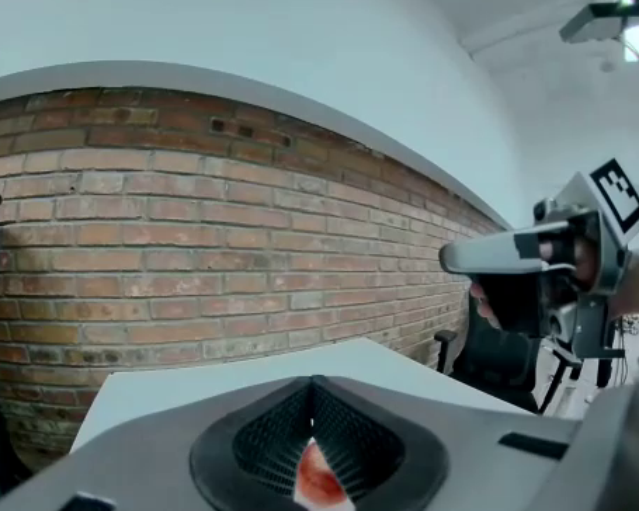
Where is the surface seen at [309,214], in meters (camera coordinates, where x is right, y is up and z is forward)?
(-0.028, 0.120, 0.608)

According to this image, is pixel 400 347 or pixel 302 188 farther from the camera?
pixel 400 347

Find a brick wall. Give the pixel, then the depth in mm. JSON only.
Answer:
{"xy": [188, 249], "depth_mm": 440}

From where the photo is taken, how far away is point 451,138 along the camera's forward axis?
32.41 inches

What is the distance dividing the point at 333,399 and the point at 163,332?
1.653ft

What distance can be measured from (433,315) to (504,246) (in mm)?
1047

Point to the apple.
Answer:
(318, 473)

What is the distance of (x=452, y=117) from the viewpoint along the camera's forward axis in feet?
2.777

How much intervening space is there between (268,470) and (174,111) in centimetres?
64.3

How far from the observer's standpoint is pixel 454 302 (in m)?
1.148

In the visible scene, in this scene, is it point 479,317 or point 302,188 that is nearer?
point 302,188

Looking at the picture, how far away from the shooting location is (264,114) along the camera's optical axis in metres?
0.522

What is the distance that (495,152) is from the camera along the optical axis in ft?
4.123

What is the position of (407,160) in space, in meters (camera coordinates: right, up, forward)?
(0.327, 0.357, 0.737)

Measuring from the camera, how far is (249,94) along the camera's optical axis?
1.401 ft

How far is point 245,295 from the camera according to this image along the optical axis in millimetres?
514

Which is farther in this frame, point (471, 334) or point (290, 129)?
point (471, 334)

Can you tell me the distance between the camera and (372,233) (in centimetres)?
74.5

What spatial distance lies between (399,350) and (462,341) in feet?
2.354
